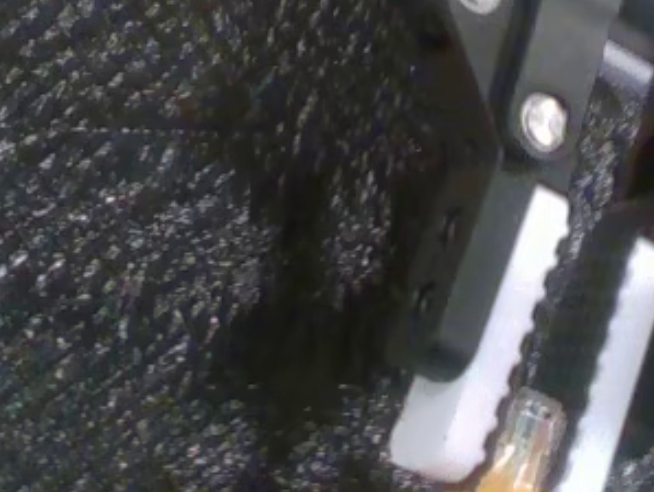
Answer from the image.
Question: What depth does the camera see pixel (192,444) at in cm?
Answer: 46.4

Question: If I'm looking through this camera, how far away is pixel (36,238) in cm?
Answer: 47.8

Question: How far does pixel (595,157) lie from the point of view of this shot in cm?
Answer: 50.2

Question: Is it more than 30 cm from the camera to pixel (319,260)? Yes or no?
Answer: yes

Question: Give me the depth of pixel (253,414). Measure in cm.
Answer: 46.8

